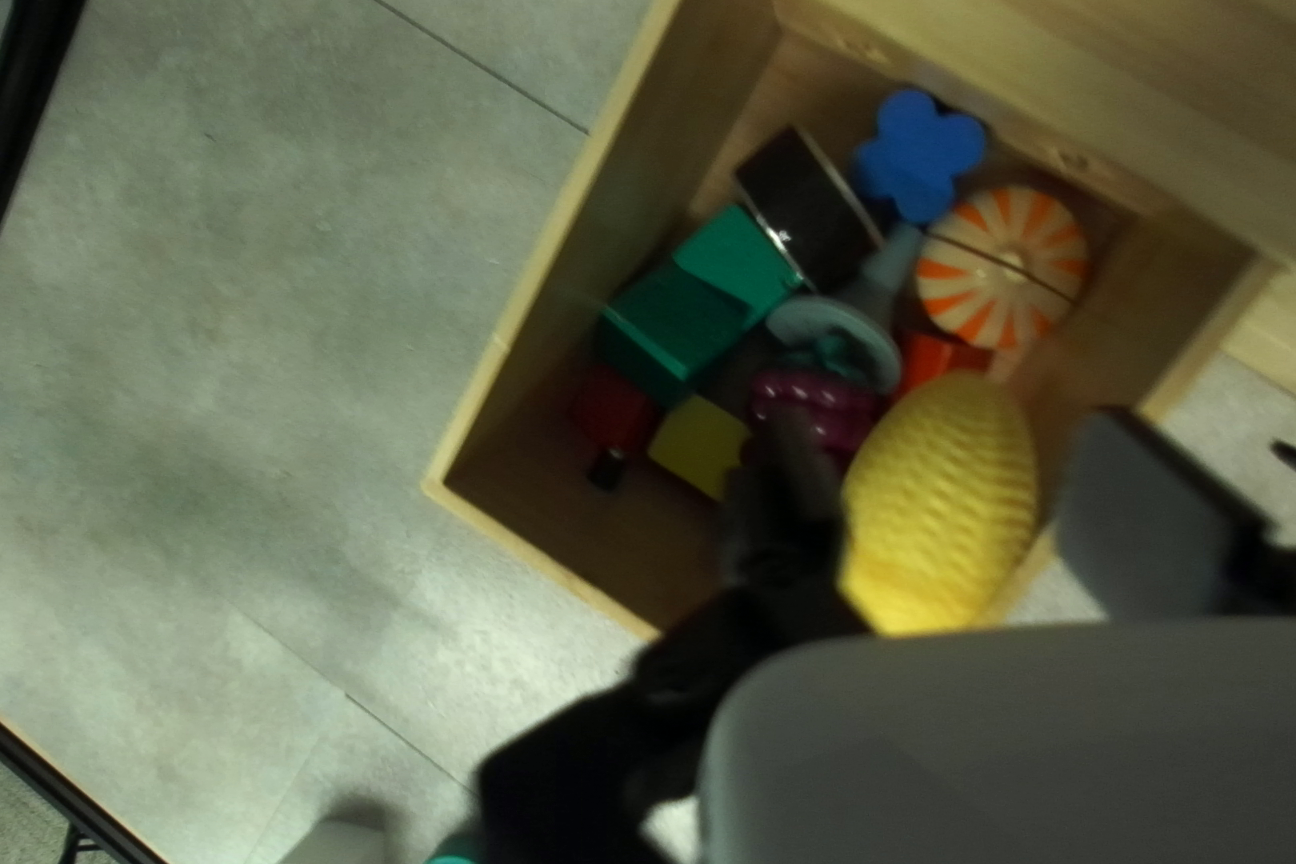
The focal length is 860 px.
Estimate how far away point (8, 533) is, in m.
0.501
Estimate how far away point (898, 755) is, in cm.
7.0
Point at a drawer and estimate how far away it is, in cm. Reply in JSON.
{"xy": [606, 535], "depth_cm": 28.8}
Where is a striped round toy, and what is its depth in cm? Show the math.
Position in the image: (1002, 271)
Endpoints: (956, 207), (1048, 328)
Apparent size = √((1048 − 956)² + (328 − 207)²) = 152 px
Actual size ≈ 5.3 cm
Distance = focal length × actual size / apparent size = 860 × 5.3 / 152 = 30.0 cm
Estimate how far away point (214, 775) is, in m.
0.489
